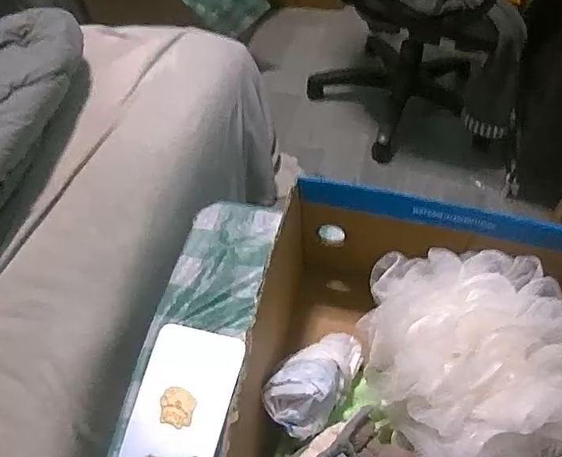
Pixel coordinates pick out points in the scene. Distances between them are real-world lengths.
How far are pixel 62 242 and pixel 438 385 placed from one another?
69.9 cm

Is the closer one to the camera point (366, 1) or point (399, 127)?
point (366, 1)

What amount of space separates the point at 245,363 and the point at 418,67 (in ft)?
4.560

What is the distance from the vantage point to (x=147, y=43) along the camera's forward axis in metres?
1.078

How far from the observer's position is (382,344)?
278 mm

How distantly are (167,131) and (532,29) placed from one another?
3.119 ft

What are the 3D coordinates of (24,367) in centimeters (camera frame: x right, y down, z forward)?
(-39.6, 19.0, 65.1)

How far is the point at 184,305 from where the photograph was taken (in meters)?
0.407

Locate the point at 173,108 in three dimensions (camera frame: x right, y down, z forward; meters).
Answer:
(-0.213, -0.243, 0.942)

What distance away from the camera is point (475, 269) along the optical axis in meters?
0.290

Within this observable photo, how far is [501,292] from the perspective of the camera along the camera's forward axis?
26.5 cm

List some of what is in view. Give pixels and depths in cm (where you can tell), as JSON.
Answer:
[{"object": "white mesh bath pouf", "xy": [477, 360]}, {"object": "office chair", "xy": [417, 25], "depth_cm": 107.6}, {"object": "cardboard box", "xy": [281, 271]}, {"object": "white phone", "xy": [186, 416], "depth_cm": 34.8}]

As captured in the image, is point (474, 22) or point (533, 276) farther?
point (474, 22)

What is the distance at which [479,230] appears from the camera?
327mm

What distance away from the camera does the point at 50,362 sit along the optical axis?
25.79 inches

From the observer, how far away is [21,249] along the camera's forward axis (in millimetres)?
770

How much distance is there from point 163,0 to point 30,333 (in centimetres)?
123.1

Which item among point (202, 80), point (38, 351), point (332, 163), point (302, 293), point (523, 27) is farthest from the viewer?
point (332, 163)
